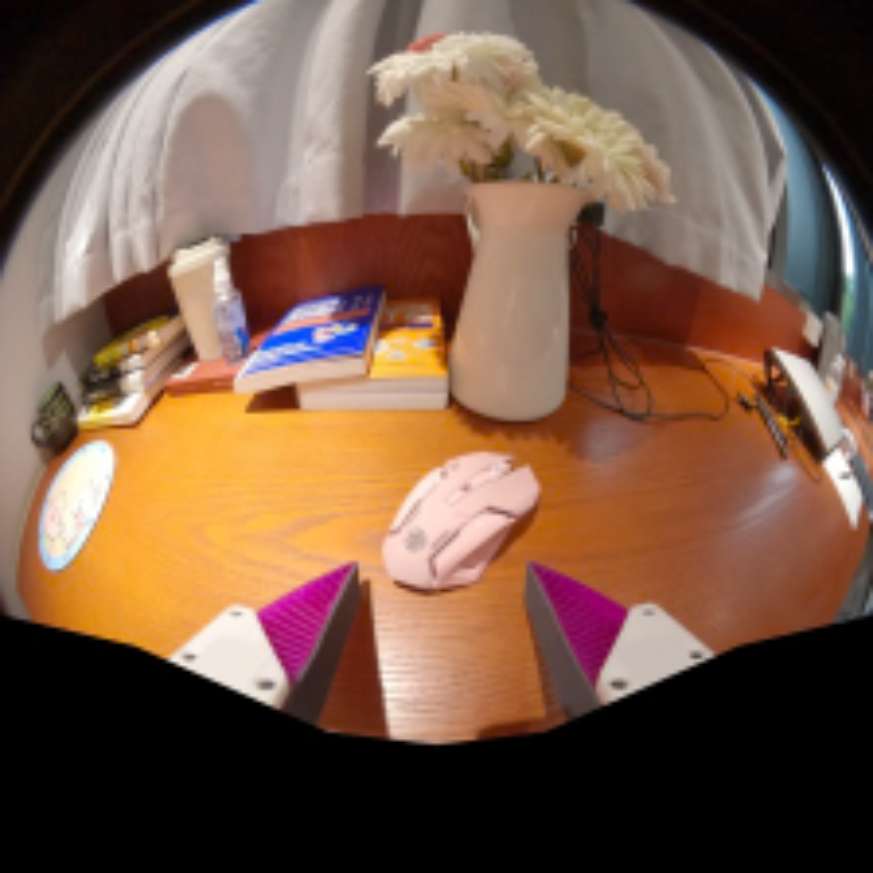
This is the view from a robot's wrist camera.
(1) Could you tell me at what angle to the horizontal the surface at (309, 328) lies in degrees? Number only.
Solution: 6
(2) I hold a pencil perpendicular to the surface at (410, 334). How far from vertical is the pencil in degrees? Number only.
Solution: 2
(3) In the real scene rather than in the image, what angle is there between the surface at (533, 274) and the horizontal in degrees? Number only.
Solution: 80
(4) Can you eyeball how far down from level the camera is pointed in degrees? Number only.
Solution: 41
